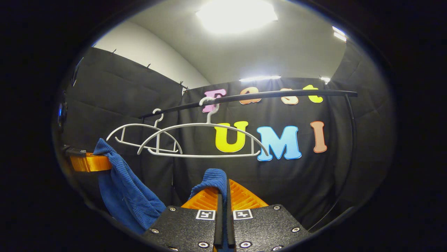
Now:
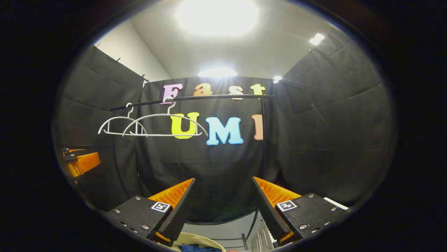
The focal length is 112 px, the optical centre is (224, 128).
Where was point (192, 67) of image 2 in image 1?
[233, 72]
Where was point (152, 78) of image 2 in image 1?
[191, 85]
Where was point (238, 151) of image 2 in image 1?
[295, 167]
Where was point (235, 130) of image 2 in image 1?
[292, 141]
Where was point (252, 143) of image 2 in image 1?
[311, 157]
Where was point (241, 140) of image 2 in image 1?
[299, 154]
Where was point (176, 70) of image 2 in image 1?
[217, 76]
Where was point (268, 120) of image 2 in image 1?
[328, 127]
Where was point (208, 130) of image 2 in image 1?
[260, 142]
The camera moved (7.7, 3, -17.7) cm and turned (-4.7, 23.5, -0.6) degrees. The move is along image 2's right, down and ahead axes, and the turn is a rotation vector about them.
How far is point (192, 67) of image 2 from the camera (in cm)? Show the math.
In image 1: (233, 72)
Lens distortion: too large to triangulate
Depth by eye ~ 253.4 cm
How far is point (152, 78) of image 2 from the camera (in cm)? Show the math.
In image 1: (191, 85)
Lens distortion: too large to triangulate
Depth by eye ~ 212.2 cm
